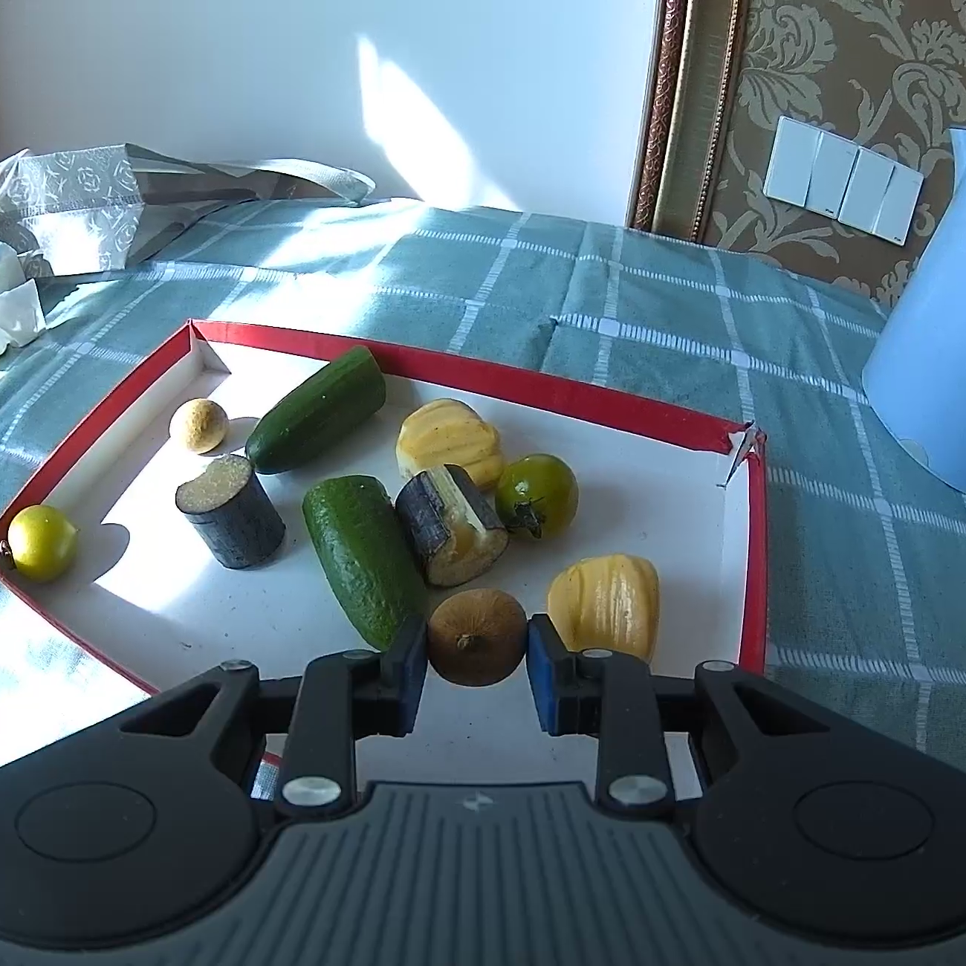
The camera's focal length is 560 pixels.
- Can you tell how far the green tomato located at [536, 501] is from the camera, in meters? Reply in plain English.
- Measured from the camera, the green tomato located at [536, 501] is 0.211 m away.
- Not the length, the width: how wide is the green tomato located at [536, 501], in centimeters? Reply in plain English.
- The true width of the green tomato located at [536, 501] is 3.2 cm.
